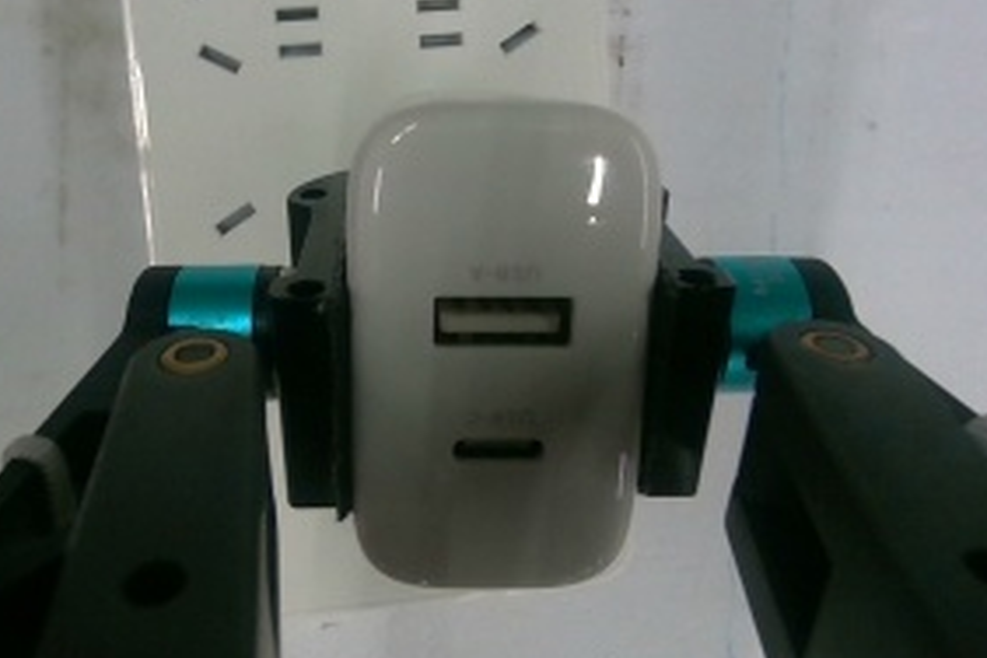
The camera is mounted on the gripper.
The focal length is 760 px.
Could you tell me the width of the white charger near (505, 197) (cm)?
3.4 cm
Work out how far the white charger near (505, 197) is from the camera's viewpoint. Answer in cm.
8.7 cm
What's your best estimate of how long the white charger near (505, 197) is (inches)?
2.4 in
